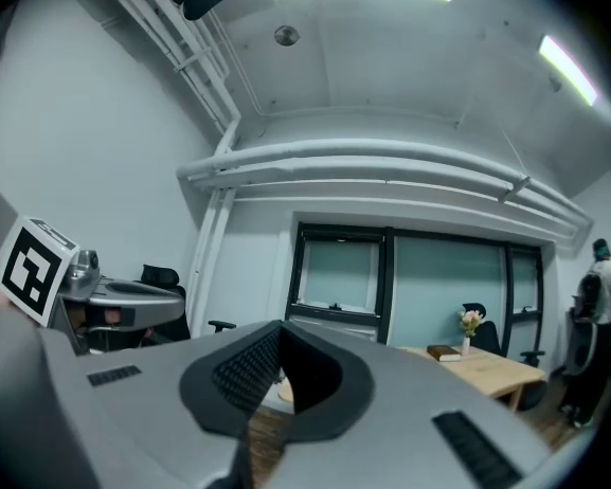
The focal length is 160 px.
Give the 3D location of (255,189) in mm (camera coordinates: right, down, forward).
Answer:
(-500, -559, 1526)

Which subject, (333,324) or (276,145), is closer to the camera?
(276,145)

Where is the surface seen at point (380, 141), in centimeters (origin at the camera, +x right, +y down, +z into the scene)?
(49.0, -65.4, 88.1)

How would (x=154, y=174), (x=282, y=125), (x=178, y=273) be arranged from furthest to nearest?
(x=282, y=125), (x=178, y=273), (x=154, y=174)

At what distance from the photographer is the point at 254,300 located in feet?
4.185

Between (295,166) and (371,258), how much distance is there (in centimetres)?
111.7

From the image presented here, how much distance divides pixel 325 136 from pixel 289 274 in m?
1.502

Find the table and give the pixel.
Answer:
(484, 370)

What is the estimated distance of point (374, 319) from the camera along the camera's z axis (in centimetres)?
134.6

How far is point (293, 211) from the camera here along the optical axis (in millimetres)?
1448

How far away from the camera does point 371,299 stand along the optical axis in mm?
1466

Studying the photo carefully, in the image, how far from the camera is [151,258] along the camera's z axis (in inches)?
40.39

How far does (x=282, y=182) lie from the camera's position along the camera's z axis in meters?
1.438

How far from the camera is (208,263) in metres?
1.220

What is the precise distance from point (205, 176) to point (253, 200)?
1.768ft

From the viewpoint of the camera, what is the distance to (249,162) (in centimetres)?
108.0

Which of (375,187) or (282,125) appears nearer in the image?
(375,187)

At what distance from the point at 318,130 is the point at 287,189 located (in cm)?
81.6
